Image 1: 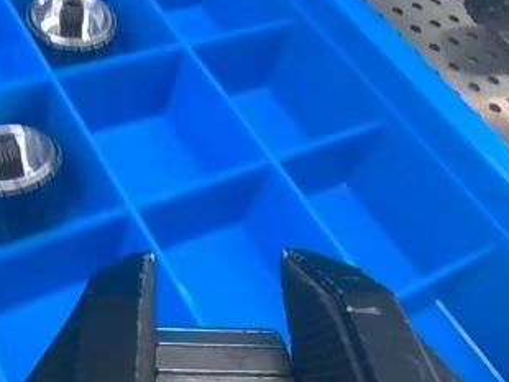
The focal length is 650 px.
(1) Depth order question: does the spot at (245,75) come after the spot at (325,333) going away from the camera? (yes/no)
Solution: yes
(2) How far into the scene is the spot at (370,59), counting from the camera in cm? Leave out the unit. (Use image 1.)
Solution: 23.1
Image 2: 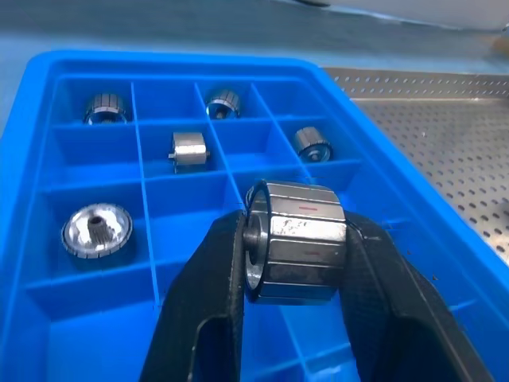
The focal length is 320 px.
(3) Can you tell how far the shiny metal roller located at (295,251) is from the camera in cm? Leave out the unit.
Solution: 7.8
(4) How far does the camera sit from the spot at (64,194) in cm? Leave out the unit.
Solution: 15.5
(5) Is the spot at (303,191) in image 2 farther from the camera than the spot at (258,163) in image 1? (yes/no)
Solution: no
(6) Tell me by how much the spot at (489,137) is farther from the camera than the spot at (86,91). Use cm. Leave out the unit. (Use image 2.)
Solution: 16.6
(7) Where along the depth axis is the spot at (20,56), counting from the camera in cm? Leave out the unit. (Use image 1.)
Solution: 22.1
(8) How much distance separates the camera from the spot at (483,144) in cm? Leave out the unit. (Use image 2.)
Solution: 37.1
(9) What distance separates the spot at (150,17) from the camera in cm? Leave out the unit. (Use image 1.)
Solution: 24.1
